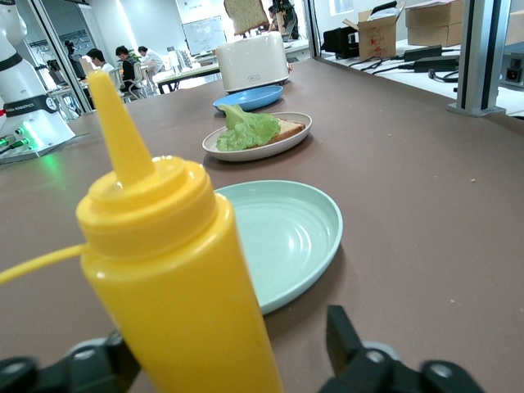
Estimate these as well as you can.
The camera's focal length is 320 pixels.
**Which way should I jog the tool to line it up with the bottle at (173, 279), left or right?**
Left.

